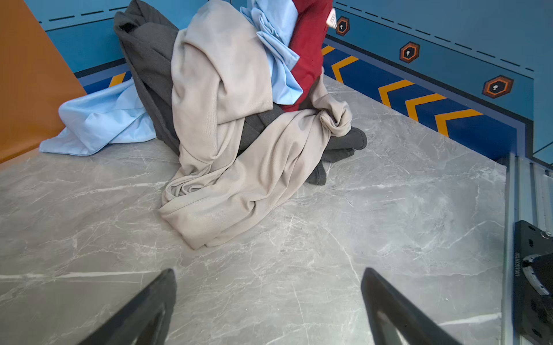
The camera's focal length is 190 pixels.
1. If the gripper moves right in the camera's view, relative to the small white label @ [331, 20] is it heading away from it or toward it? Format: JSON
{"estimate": "toward it"}
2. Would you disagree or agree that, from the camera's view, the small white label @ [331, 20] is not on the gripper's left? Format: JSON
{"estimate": "agree"}
